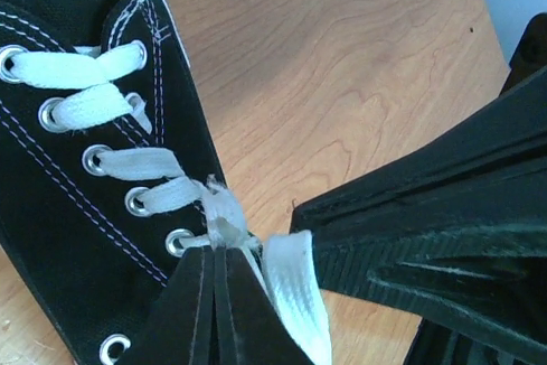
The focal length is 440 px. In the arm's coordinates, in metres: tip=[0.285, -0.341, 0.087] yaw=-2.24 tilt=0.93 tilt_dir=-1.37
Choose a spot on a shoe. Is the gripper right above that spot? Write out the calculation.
Shoe: at (30, 47)
Spot straight below the gripper: (118, 261)
Offset right in the picture ≈ -0.033 m
Offset up in the picture ≈ 0.055 m
Picture right, in the arm's axes = (cos(yaw), sin(yaw)) = (cos(-2.24), sin(-2.24)) = (-0.620, -0.784)
Picture up, in the arm's axes = (-sin(yaw), cos(yaw)) = (0.784, -0.620)
Move = offset right · picture right + offset up · picture up = -0.033 · (-0.620, -0.784) + 0.055 · (0.784, -0.620) = (0.064, -0.008) m
Goal = tip + move = (0.285, -0.341) + (0.064, -0.008) = (0.349, -0.349) m
Length of the move = √(0.064² + (-0.008)²) = 0.064 m
Lined up (within 0.02 m)? 0.064 ≥ 0.02, so no
